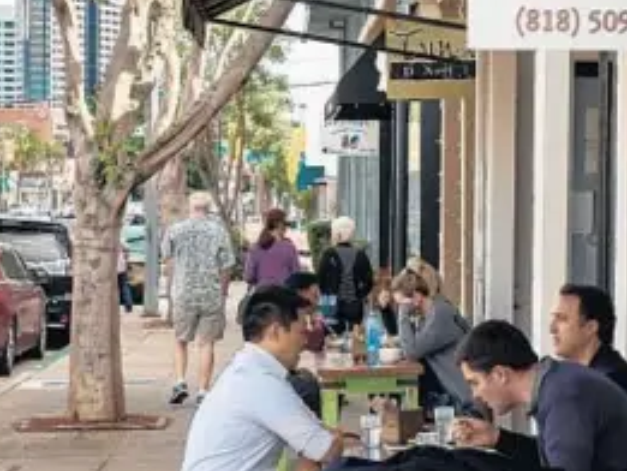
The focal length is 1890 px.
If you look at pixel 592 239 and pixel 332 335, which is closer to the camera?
pixel 592 239

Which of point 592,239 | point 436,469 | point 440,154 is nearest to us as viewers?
point 436,469

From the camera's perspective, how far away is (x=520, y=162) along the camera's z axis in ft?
46.0

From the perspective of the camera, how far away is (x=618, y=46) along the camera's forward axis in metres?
6.36

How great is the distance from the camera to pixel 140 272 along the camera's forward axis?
3412 cm

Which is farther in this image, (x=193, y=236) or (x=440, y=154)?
(x=440, y=154)

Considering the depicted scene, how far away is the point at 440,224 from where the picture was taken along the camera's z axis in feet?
63.0

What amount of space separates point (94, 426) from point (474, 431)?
25.6 feet

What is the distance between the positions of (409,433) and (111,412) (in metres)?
6.26

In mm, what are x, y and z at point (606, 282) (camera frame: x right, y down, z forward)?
(1706, 274, 11168)

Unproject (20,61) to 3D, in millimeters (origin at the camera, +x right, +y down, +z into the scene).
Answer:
(-5411, -3222, 34728)

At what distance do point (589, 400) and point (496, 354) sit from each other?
499mm

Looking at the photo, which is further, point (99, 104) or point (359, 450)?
point (99, 104)

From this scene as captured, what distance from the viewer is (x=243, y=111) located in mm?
45297

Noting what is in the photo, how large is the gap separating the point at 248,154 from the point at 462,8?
38.9m

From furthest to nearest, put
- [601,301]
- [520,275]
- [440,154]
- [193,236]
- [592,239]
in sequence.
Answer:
[440,154] → [193,236] → [520,275] → [592,239] → [601,301]

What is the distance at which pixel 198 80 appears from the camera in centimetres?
2451

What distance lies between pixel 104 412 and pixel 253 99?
109 ft

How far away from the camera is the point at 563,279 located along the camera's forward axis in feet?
34.6

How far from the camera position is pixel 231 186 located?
184 ft

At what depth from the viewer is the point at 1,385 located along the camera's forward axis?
19724 millimetres

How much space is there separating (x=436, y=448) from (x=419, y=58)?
8849mm

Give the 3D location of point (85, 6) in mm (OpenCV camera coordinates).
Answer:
(-2704, -2722, 22338)
